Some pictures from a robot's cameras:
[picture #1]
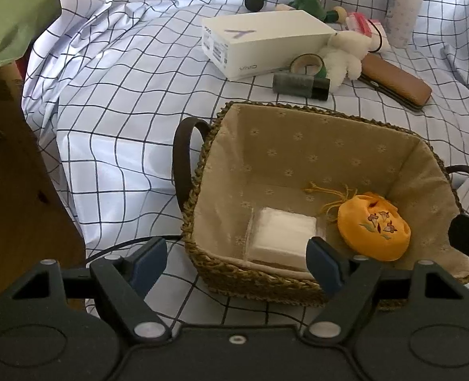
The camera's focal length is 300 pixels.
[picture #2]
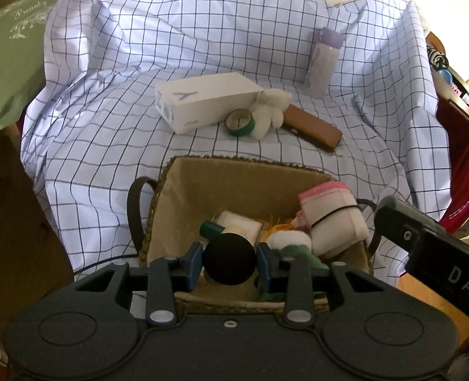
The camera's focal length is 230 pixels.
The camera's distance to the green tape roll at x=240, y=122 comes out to 360 mm.
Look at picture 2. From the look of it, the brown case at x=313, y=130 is 382 mm from the camera.
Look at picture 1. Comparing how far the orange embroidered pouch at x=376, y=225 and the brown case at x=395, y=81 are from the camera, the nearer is the orange embroidered pouch.
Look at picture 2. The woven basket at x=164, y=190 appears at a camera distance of 242 mm.
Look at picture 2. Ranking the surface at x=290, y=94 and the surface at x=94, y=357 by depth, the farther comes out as the surface at x=290, y=94.
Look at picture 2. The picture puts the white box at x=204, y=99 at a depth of 334 mm.
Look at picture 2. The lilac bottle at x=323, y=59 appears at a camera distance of 454 mm.
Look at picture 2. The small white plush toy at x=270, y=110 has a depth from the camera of 372 mm.
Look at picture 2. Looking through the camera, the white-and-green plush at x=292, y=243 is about 211 mm away.
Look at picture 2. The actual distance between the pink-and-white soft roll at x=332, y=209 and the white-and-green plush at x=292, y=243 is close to 65 mm.
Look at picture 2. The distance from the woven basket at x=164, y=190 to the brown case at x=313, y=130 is 276 mm.
